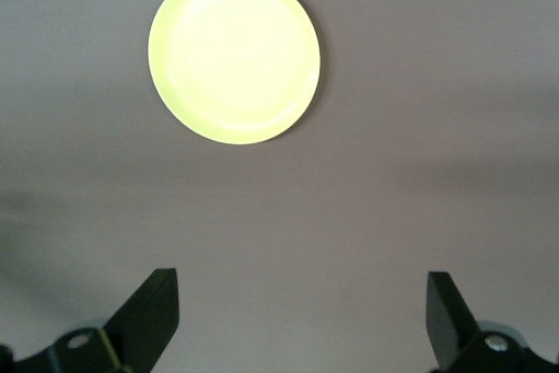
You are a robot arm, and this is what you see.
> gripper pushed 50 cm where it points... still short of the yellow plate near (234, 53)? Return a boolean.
False
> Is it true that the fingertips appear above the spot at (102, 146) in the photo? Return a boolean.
False.
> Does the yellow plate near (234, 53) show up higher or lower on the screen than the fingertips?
Higher.
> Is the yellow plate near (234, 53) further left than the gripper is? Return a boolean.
True
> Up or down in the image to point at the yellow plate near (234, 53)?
Up.
